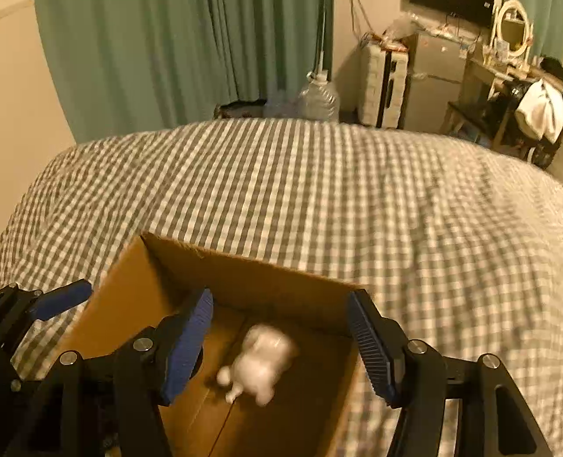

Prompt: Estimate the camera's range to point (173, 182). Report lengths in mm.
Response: 421

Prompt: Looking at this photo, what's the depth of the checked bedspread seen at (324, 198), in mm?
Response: 384

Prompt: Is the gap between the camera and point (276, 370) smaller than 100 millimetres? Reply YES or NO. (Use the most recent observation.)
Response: NO

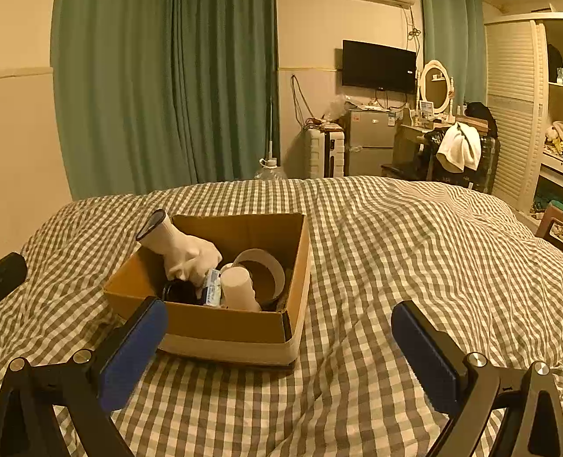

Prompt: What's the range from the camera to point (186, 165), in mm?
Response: 2328

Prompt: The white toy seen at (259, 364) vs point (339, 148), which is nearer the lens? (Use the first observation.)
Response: white toy seen at (259, 364)

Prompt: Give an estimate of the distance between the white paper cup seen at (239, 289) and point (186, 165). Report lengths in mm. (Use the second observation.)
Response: 2295

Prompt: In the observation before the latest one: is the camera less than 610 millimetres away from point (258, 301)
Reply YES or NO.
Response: YES

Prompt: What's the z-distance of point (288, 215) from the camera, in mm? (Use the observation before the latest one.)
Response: 366

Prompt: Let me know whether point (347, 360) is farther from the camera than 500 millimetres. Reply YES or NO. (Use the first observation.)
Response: NO

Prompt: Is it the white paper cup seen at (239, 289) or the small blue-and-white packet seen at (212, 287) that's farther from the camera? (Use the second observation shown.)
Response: small blue-and-white packet

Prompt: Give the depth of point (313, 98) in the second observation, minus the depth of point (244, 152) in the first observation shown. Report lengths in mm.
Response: 1773

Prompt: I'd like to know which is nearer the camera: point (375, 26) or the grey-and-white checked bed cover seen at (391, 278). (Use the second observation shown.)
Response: grey-and-white checked bed cover seen at (391, 278)

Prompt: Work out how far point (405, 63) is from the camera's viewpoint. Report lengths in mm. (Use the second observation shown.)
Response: 2049

